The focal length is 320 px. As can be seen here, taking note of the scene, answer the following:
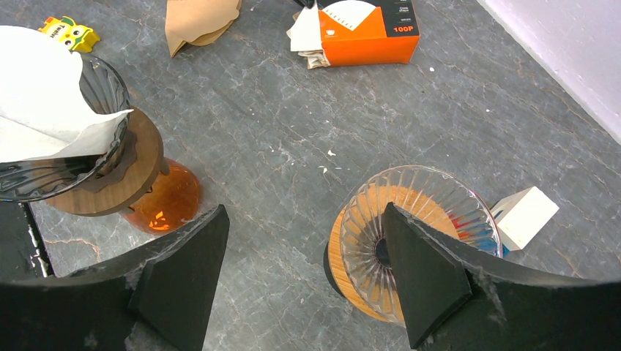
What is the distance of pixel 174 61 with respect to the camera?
0.452m

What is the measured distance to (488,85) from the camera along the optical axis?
45.6 centimetres

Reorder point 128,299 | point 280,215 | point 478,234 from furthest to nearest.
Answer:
1. point 280,215
2. point 478,234
3. point 128,299

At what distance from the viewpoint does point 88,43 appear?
446mm

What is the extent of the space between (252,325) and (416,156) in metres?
0.288

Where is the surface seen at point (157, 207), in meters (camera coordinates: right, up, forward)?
(-0.162, -0.033, 0.338)

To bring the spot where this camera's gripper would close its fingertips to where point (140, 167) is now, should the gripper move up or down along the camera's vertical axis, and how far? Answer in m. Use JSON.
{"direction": "up", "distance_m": 0.024}

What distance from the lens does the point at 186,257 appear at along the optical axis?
98mm

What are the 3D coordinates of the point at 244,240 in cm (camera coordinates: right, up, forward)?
(-7.6, -7.6, 37.4)

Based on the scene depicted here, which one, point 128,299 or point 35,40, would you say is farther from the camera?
point 35,40

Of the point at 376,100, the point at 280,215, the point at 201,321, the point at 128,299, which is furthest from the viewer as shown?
the point at 376,100

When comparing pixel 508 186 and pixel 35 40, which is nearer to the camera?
pixel 35 40

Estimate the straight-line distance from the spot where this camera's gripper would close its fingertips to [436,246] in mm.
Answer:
69

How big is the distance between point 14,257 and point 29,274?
2.9cm

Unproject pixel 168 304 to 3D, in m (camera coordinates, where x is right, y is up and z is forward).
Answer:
(-0.038, -0.035, 0.086)

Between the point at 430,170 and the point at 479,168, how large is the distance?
25.9 cm

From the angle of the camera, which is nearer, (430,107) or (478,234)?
(478,234)

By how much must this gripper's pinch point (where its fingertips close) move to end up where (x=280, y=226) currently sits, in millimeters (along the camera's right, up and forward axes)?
(-33, -43, 232)

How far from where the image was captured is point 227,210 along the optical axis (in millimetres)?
385

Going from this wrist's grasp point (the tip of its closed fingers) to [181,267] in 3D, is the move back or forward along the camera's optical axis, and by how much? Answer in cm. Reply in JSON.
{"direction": "back", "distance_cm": 5.5}

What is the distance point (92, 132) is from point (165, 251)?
0.405 feet

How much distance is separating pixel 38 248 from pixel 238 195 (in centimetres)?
23.6

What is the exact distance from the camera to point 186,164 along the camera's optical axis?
1.323ft

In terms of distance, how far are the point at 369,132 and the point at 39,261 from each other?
1.393 feet

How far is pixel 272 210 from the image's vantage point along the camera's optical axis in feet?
1.271

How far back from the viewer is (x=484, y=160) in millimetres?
418

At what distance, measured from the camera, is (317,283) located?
0.362 m
